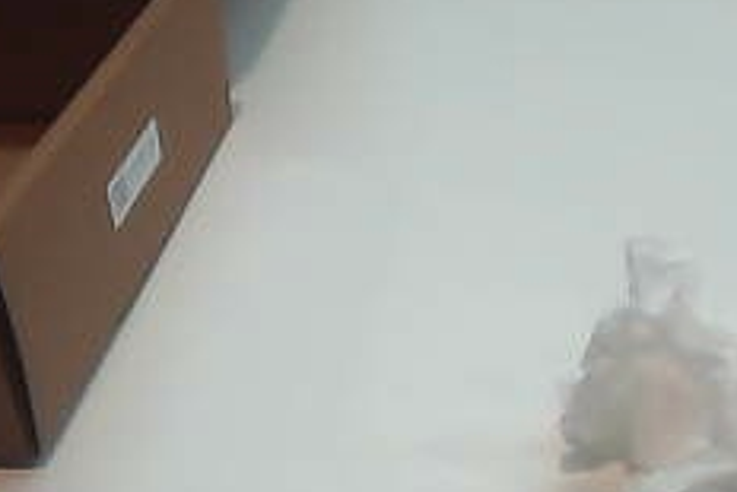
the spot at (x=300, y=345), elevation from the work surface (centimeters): 0.0
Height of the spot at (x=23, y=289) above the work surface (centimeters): 4.3
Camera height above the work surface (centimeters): 21.4
